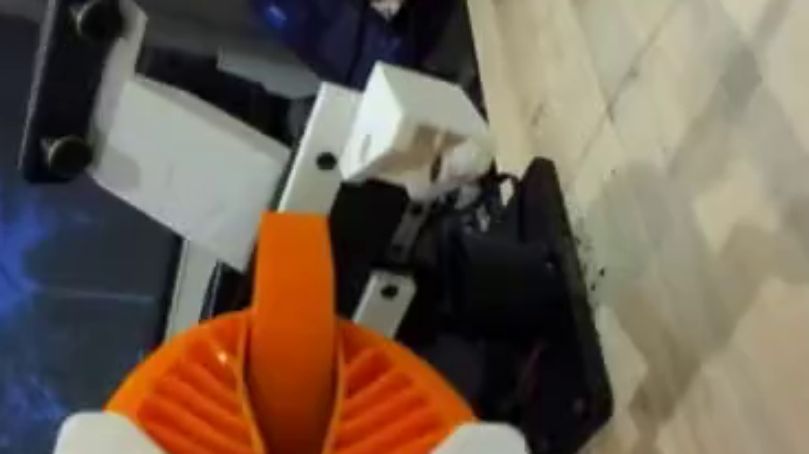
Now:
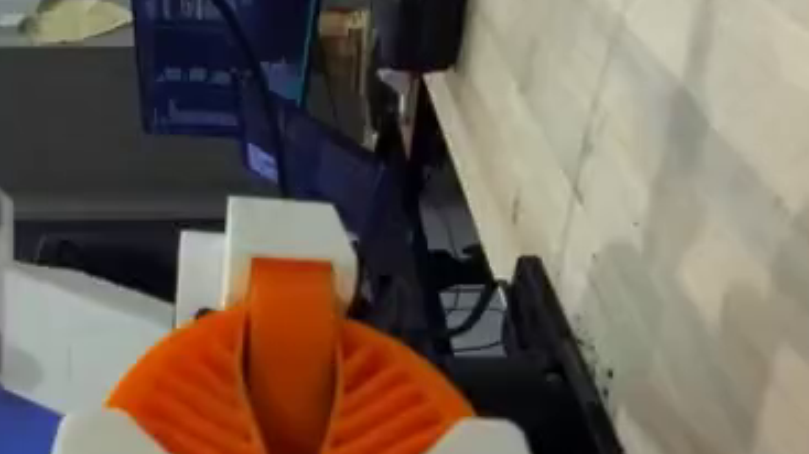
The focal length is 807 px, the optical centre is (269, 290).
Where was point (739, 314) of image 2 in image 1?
[742, 242]
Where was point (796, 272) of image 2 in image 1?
[804, 218]
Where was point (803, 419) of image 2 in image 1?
[774, 331]
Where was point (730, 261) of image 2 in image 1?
[747, 199]
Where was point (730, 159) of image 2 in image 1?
[773, 115]
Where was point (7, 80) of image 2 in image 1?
out of view
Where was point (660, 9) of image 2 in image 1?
out of view
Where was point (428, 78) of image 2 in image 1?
out of view
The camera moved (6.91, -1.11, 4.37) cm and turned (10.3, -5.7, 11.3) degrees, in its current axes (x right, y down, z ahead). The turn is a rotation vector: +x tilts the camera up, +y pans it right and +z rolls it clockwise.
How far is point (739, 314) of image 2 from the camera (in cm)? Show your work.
Same point in image 1: (742, 242)
Lens distortion: small
Corrected for the turn = (742, 242) rotated by (-10.3, 5.7, -11.3) degrees = (848, 282)
Shift in x = 848 - 739 = 109 px
Pixels from centre = 848 - 269 = 579 px
Depth = (focal length · move right - pixels from centre · move ahead) / shift = (807 · 6.91 - 579 · 4.37) / 109 = (5576.37 - 2530.23) / 109 = 3046.14 / 109 = 27.9 cm
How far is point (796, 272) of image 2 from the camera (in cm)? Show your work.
Same point in image 1: (804, 218)
Lens distortion: small
Corrected for the turn = (804, 218) rotated by (-10.3, 5.7, -11.3) degrees = (908, 244)
Shift in x = 908 - 796 = 112 px
Pixels from centre = 908 - 269 = 639 px
Depth = (focal length · move right - pixels from centre · move ahead) / shift = (807 · 6.91 - 639 · 4.37) / 112 = (5576.37 - 2792.43) / 112 = 2783.94 / 112 = 24.9 cm
